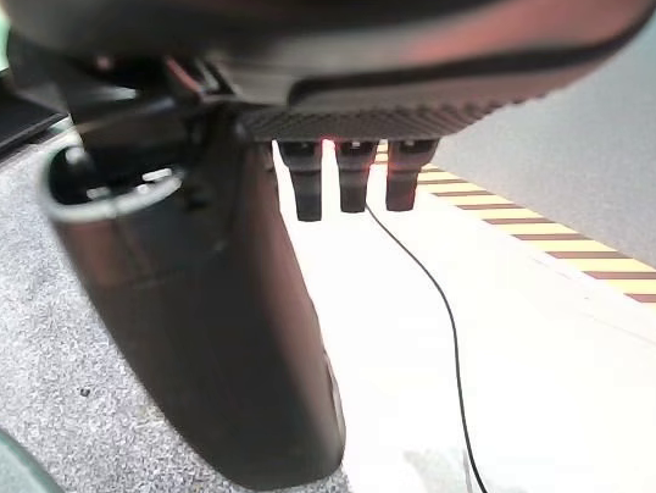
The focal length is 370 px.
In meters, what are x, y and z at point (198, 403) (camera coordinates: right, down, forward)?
(-0.023, 0.028, 0.065)

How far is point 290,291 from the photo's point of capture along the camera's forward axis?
0.239 ft

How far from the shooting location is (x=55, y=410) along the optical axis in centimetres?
52.4

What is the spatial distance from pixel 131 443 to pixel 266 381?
52.1 cm

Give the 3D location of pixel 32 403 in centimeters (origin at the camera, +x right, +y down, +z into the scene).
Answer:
(-44.1, 23.3, 53.9)

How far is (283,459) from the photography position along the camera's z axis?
79 millimetres

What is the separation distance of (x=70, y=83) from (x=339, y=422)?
9.6 centimetres

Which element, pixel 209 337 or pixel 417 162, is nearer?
pixel 209 337

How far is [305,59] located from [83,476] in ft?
1.939

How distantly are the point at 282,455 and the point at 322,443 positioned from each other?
0.039 ft

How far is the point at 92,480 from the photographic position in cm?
44.6

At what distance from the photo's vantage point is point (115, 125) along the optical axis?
0.049 metres

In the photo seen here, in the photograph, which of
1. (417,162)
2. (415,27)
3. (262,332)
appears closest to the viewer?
(415,27)

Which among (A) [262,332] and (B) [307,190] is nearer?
(A) [262,332]

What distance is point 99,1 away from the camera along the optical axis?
41 millimetres

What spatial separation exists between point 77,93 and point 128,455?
54.6cm

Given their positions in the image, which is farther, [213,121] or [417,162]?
[417,162]

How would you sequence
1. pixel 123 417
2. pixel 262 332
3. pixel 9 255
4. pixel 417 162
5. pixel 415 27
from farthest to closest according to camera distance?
pixel 9 255
pixel 123 417
pixel 417 162
pixel 262 332
pixel 415 27

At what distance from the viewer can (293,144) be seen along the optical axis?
0.109 meters

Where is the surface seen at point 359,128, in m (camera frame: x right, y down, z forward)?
(0.006, -0.023, 0.072)

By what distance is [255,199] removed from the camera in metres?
0.062

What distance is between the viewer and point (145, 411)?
1.633 feet
